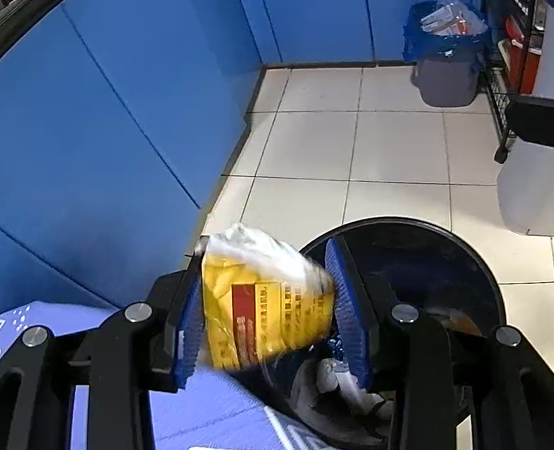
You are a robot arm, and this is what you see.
the spot at (426, 42) depth from viewpoint: 0.878 m
closer to camera (the spot at (549, 121) vs the spot at (94, 271)): the spot at (549, 121)
the spot at (52, 232) camera range: 0.541 m
direct distance the spot at (52, 232)–the spot at (337, 293): 0.606 m
